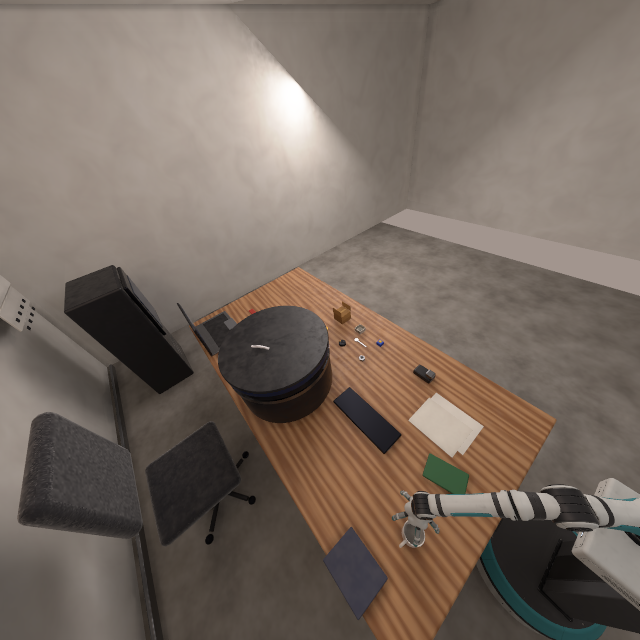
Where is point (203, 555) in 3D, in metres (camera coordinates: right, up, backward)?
(-0.837, -1.691, -1.724)

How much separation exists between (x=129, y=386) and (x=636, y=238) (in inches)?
272.28

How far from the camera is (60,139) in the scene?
209.6 centimetres

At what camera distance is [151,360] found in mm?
2512

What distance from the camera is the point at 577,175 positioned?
3.389 metres

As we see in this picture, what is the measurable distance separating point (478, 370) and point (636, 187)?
3.314 metres

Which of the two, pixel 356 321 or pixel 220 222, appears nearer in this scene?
pixel 356 321

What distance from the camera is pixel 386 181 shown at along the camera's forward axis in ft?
15.918

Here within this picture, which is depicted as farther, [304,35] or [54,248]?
[304,35]

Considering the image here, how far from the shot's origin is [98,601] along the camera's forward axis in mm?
1366

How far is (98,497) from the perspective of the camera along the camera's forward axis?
107.6 cm

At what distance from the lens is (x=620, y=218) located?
329.0 cm

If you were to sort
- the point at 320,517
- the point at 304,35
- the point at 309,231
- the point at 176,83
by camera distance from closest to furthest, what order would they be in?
the point at 320,517
the point at 176,83
the point at 304,35
the point at 309,231

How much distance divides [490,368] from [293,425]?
84.52 inches

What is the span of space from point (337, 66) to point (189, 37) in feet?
6.245

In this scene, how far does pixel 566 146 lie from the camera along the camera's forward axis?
3.330 metres

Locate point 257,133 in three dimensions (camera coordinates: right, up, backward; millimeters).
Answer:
(-786, 2345, -3018)

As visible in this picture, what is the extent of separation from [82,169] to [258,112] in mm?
1968

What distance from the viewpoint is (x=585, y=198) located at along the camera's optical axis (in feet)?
11.292

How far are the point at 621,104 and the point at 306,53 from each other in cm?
380.5

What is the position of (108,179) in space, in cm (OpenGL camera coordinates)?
(-210.8, 140.0, -239.2)

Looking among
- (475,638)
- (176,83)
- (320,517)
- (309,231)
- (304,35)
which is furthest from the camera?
(309,231)

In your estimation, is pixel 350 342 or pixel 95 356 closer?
pixel 350 342
